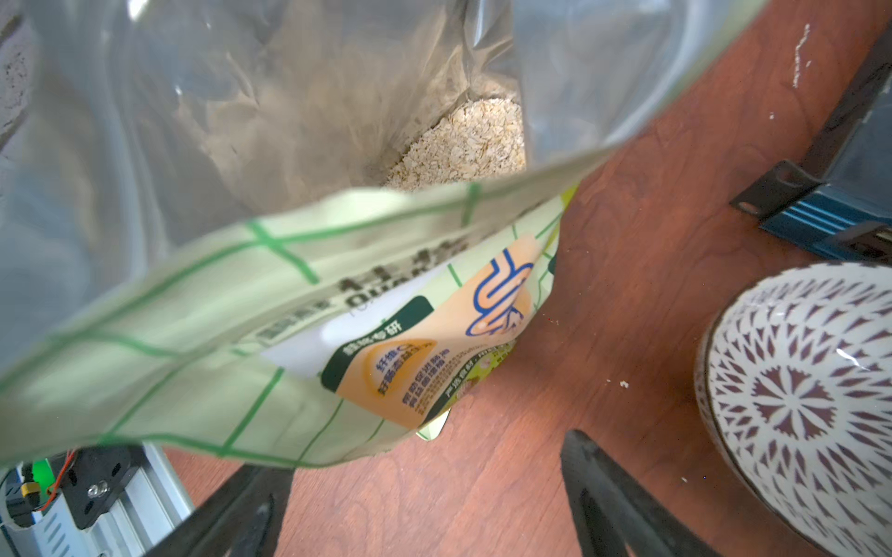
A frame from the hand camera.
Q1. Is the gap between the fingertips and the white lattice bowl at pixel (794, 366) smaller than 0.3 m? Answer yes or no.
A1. yes

